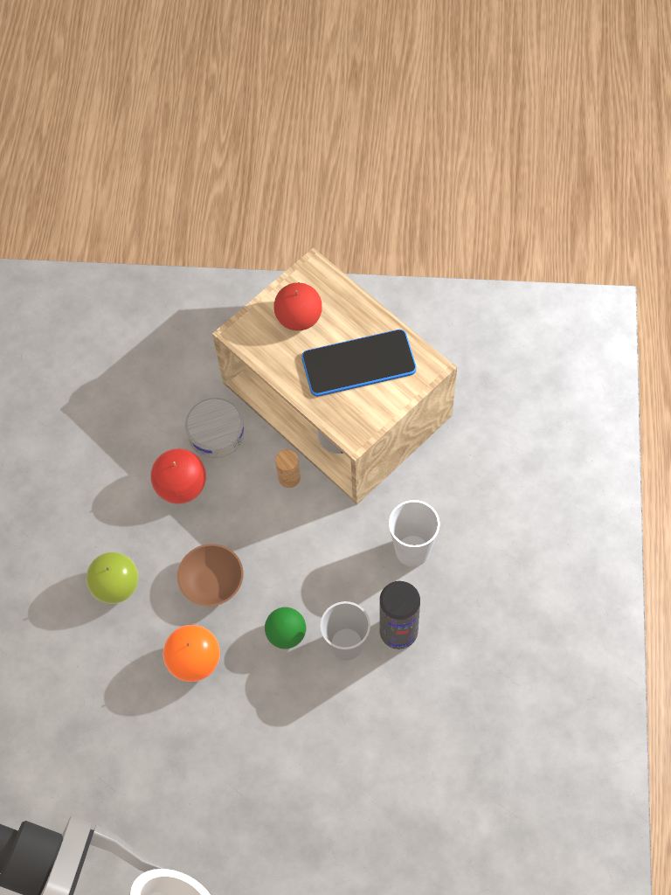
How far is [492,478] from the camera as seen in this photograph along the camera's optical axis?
2.032m

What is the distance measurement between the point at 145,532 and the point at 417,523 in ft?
1.280

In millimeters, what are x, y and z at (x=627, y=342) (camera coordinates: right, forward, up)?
(442, 2123, 159)

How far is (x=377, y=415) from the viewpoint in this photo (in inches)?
75.37

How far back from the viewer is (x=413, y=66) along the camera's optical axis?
3355 millimetres

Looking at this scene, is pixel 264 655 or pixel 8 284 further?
pixel 8 284

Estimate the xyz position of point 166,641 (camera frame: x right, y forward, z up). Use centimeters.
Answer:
(-22.7, 188.6, -26.1)

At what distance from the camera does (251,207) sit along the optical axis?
3194mm

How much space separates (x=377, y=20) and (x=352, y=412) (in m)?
1.802

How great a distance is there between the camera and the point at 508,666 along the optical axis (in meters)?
1.911

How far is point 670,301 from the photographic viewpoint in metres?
3.054

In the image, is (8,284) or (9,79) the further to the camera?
(9,79)

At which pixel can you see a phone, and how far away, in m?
[358, 363], 1.941 m

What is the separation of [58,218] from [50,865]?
2022 mm

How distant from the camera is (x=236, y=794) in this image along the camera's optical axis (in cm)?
184.6

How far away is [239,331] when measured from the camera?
197.8cm

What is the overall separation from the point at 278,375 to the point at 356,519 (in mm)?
240

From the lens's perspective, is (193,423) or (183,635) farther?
(193,423)

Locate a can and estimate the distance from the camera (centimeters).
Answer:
[399,614], 180.6 centimeters
